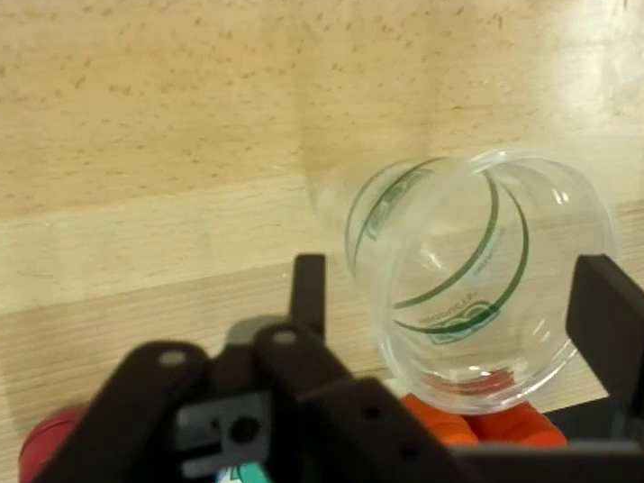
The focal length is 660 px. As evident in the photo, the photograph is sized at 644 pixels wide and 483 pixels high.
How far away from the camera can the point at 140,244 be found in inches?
11.69

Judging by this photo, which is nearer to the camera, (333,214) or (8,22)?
(8,22)

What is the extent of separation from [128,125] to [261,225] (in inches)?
2.85

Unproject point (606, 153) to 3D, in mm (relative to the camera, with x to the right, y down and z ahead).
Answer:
(148, -46, 344)

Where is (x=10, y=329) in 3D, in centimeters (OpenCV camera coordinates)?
(-13.7, 3.9, 29.3)

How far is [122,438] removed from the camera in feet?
0.301

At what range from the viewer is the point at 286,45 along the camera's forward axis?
28.9 centimetres

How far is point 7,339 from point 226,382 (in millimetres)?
223

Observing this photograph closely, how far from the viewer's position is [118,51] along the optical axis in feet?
0.896

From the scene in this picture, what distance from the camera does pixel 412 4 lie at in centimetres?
29.7

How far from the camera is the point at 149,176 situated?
290 millimetres

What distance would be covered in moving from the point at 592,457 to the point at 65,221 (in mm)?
248

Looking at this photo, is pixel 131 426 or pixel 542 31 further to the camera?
pixel 542 31

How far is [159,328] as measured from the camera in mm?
310

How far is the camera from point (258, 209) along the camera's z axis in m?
0.306

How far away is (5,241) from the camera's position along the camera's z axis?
0.927 feet

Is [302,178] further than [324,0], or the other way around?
[302,178]

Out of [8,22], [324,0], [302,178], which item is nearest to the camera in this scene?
[8,22]

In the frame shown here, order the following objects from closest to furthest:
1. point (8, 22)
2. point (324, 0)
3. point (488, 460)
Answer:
point (488, 460) < point (8, 22) < point (324, 0)

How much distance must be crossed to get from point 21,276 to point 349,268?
14.6cm

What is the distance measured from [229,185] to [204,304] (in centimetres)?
5.8

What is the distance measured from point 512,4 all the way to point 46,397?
0.282 metres

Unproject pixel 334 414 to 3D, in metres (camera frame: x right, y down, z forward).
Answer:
(0.002, 0.024, 0.089)
